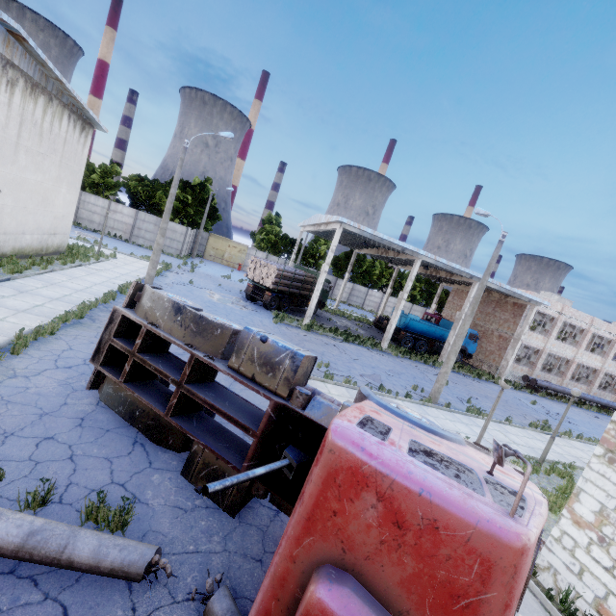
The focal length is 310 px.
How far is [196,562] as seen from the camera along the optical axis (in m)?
4.50

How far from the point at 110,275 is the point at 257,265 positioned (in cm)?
976

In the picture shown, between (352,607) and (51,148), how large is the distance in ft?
69.1

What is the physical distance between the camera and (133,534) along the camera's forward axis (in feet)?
15.0

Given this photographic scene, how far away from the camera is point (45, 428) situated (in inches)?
232

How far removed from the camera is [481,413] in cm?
1594

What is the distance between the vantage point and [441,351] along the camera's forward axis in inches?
1156

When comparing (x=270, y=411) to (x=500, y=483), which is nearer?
(x=500, y=483)

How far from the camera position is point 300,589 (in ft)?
8.82

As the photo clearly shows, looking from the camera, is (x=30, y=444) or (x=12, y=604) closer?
(x=12, y=604)

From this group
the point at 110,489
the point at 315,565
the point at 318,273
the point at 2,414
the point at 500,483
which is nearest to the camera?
the point at 315,565

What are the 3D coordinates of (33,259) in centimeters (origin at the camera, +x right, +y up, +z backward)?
(-1379, 244, -1546)

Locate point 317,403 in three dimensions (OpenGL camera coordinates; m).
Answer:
(0.16, -1.65, -5.30)

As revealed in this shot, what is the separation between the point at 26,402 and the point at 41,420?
697 mm

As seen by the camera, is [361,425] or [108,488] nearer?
[361,425]

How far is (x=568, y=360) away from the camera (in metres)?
32.7

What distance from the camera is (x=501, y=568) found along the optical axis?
2.26 meters

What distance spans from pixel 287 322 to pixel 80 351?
45.2 feet

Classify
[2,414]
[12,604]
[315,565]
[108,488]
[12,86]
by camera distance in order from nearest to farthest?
1. [315,565]
2. [12,604]
3. [108,488]
4. [2,414]
5. [12,86]

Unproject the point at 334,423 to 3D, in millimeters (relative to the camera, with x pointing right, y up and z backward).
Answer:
(261, -1142, -3033)

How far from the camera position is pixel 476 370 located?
29906 millimetres

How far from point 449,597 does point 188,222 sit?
41.5 meters

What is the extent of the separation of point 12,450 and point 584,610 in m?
10.6
